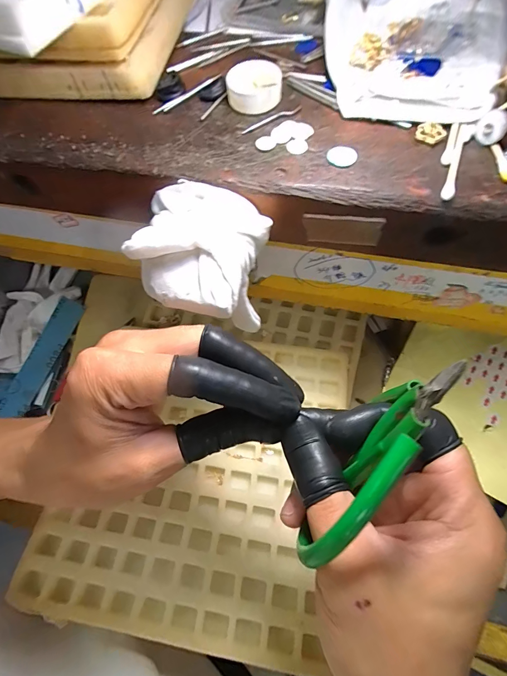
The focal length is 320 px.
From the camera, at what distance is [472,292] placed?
0.239m

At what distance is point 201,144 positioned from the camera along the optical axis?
0.614ft

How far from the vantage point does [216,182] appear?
0.176 meters

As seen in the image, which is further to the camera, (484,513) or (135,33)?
(135,33)

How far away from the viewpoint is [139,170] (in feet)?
0.596

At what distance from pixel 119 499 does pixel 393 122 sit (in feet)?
0.814

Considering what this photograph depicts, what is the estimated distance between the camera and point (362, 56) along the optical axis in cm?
20.3

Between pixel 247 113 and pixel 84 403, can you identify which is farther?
pixel 247 113

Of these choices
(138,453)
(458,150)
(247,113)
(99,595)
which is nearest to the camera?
(138,453)

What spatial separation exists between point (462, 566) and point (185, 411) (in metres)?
0.254

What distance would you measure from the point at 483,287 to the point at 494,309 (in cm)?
3.3

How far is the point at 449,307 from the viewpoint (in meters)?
0.260

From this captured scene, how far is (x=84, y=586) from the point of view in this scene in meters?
0.255

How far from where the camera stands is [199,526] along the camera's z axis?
0.276 m

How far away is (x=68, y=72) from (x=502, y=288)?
0.314 meters

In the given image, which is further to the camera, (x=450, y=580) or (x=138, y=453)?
(x=138, y=453)

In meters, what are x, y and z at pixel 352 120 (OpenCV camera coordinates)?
(0.058, -0.127, 0.187)

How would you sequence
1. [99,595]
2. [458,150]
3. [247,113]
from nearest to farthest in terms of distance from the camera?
[458,150], [247,113], [99,595]

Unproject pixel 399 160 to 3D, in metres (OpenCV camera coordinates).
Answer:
(0.079, -0.097, 0.175)

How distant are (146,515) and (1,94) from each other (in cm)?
33.1

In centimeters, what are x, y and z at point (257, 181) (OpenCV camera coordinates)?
(0.2, -8.5, 17.5)

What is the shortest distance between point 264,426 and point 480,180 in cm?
16.7

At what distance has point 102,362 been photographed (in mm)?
138
